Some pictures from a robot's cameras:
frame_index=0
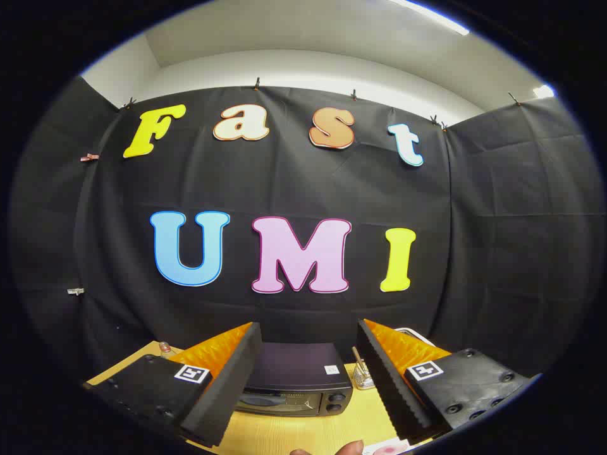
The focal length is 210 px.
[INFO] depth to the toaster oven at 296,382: 31.2 cm.
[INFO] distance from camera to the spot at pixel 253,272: 72.2 cm.
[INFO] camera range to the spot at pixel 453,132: 89.7 cm.
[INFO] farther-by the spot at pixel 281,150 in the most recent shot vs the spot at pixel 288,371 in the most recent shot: 42.0 cm.
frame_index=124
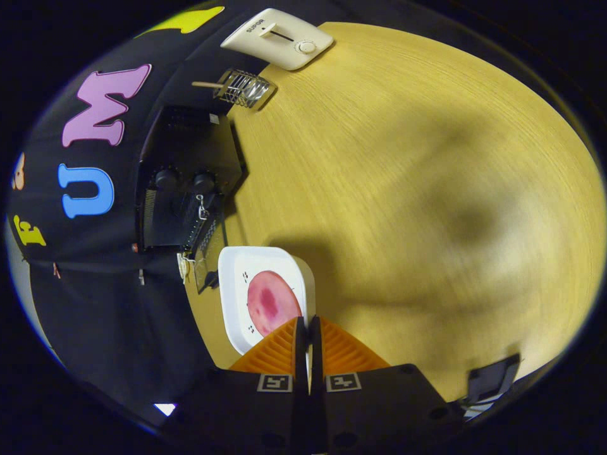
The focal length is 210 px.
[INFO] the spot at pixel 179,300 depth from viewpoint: 87.3 cm.
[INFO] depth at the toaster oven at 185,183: 27.9 cm.
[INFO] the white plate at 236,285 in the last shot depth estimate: 25.6 cm.
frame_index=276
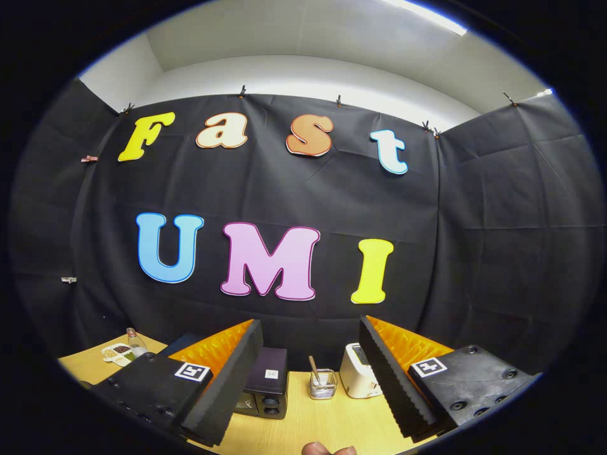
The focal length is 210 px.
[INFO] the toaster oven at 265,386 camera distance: 31.4 cm.
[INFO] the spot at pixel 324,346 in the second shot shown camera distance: 9.9 cm.
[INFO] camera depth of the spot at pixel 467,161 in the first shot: 83.0 cm.
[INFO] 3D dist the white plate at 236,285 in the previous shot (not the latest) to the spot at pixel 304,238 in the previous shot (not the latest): 11.5 cm.
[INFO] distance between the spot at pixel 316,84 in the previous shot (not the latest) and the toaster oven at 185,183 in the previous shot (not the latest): 26.0 cm.
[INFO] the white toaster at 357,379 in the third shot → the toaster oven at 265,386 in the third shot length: 26.6 cm.
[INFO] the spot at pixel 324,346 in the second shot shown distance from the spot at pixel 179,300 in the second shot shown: 107.3 cm.
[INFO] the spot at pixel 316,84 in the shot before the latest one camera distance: 23.4 cm.
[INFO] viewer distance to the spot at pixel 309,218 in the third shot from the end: 77.0 cm.
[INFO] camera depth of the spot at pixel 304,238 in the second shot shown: 26.2 cm.
